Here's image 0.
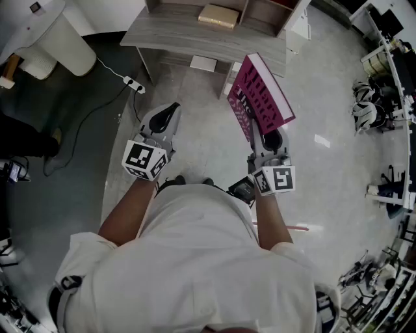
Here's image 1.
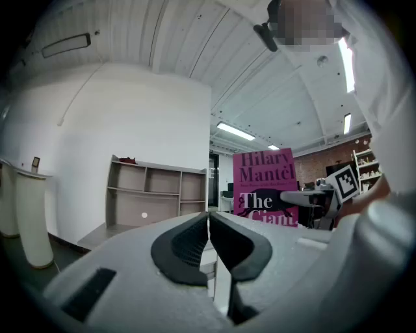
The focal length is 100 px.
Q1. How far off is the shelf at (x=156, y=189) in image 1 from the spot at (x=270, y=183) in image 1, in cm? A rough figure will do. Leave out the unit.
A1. 99

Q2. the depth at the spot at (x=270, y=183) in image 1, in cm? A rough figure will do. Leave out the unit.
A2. 23

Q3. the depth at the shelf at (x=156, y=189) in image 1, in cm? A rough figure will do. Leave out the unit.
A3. 91

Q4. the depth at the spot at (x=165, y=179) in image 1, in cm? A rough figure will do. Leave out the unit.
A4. 97

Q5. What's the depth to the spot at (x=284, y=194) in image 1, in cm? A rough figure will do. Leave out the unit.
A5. 20

